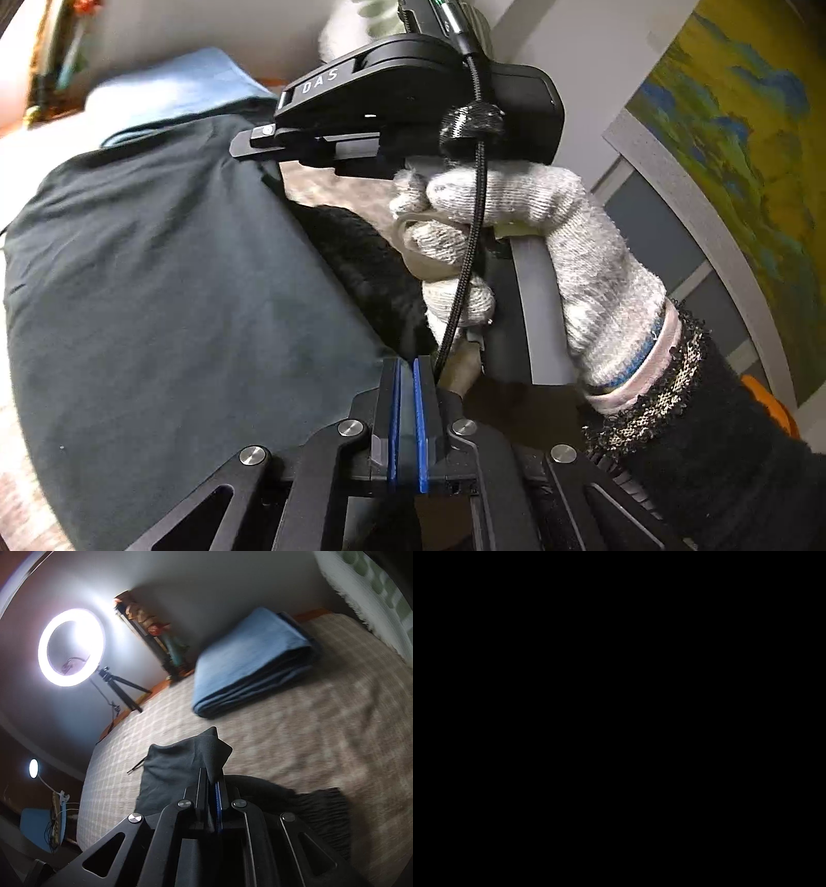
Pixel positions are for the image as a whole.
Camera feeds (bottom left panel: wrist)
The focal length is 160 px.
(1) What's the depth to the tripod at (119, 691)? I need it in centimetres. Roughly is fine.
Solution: Approximately 49 centimetres.
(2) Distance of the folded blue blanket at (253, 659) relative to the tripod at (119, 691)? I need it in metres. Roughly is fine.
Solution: 0.45 metres
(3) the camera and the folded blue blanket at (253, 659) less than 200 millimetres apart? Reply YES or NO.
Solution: NO
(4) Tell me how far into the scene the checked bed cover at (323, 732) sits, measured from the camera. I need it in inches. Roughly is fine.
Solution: Estimated at 7 inches.
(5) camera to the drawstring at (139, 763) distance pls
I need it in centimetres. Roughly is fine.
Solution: The depth is 36 centimetres.
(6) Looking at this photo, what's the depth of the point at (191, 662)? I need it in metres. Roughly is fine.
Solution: The point at (191, 662) sits about 0.49 metres away.
